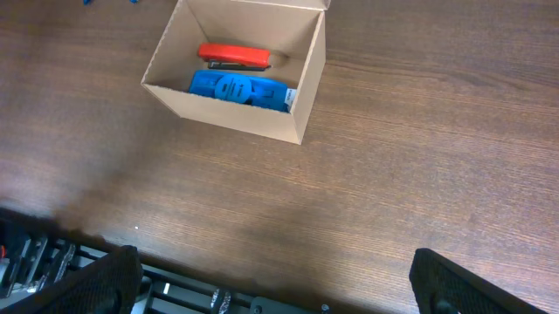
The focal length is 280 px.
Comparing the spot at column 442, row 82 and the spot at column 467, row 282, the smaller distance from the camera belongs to the spot at column 467, row 282.
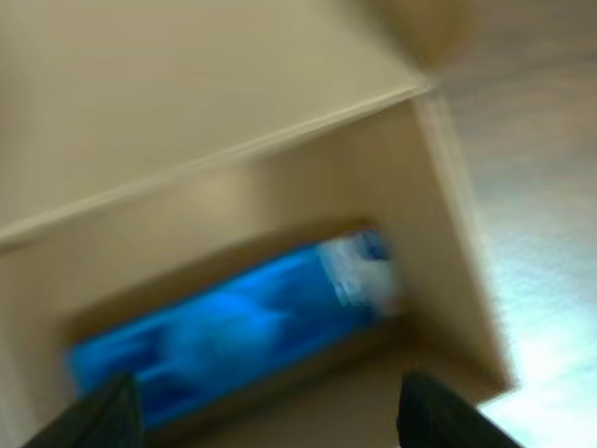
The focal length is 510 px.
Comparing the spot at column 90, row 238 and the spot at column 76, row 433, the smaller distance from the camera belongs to the spot at column 76, row 433.
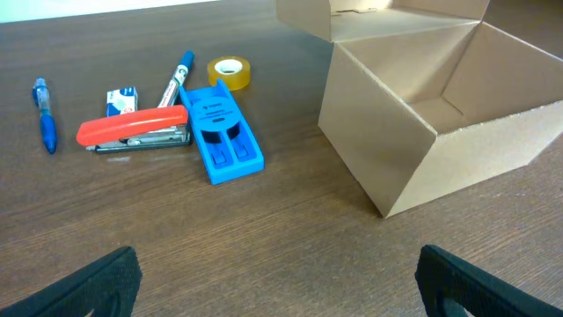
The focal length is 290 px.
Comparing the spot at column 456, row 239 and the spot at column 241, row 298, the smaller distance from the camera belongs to the spot at column 241, row 298.
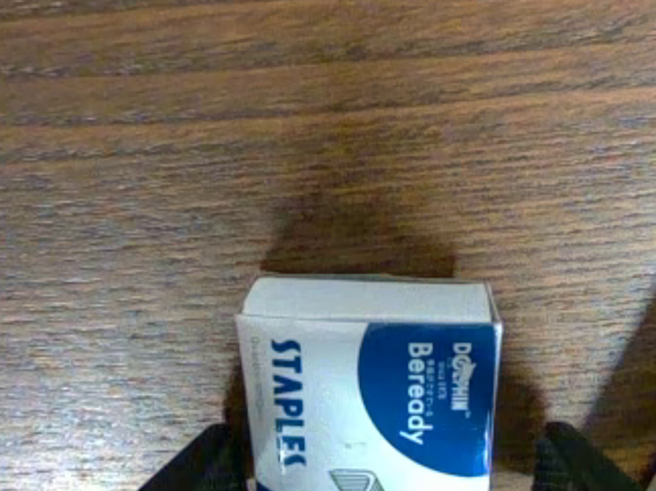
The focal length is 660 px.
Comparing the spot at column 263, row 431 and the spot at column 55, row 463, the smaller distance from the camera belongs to the spot at column 263, row 431.
